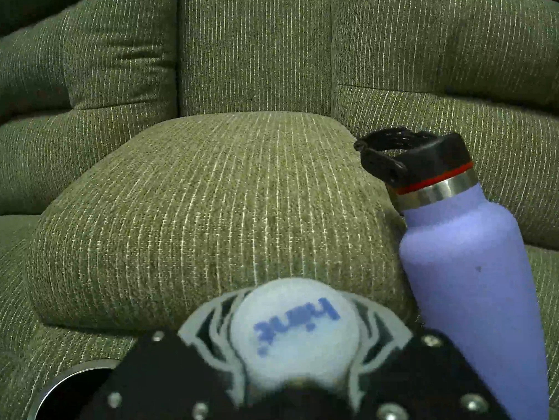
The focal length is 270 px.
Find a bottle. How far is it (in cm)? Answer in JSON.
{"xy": [464, 262], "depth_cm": 13.2}
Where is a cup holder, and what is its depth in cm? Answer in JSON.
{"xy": [69, 401], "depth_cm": 15.3}
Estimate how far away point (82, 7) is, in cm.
35.5
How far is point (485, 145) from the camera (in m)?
0.364
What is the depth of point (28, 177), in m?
0.408
